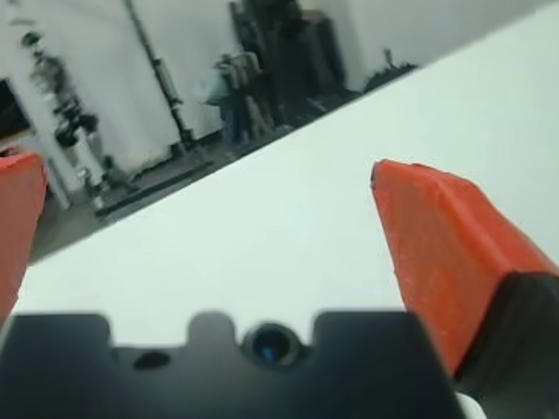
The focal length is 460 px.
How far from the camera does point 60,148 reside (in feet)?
8.37

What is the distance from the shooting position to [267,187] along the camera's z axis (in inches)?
22.19

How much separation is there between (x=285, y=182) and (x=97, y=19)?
8.158 feet

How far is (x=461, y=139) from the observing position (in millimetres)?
518

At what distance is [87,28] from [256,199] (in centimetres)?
250.8

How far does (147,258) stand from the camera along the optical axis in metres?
0.50

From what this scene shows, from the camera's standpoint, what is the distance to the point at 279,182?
1.865ft

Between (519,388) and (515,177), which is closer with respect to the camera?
(519,388)

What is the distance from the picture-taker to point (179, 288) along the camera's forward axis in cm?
42.3

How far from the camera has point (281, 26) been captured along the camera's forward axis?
5.486 feet

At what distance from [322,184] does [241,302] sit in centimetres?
20.0

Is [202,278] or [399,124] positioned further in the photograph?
[399,124]

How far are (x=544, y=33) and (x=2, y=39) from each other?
275.8 cm

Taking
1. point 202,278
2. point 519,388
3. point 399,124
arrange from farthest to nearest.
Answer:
point 399,124 > point 202,278 > point 519,388

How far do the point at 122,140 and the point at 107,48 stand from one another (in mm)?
554

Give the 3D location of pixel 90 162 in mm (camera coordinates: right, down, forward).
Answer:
(-1086, -272, 2546)

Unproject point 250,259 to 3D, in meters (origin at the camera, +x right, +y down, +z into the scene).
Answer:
(-0.027, 0.046, 0.431)

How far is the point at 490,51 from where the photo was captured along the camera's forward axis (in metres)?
0.72

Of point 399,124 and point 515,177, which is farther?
point 399,124

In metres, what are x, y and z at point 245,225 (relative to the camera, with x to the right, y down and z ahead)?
(-0.036, 0.017, 0.492)

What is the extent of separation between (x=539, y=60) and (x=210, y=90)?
193.4 centimetres

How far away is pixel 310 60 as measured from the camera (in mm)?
1787

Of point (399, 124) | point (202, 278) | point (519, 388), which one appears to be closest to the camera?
point (519, 388)
